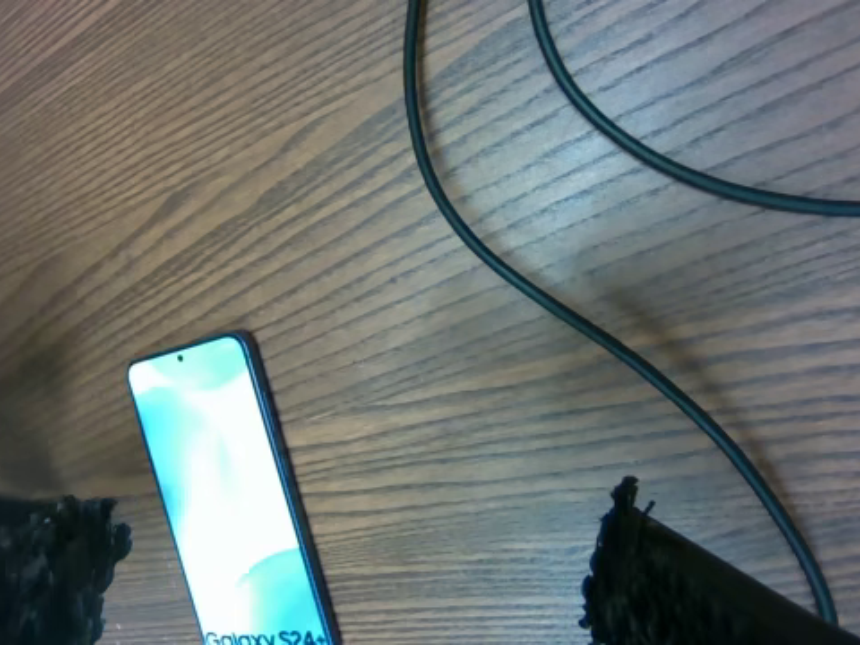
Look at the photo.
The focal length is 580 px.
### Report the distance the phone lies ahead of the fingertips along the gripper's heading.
Roughly 13.9cm.

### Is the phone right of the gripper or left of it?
The phone? left.

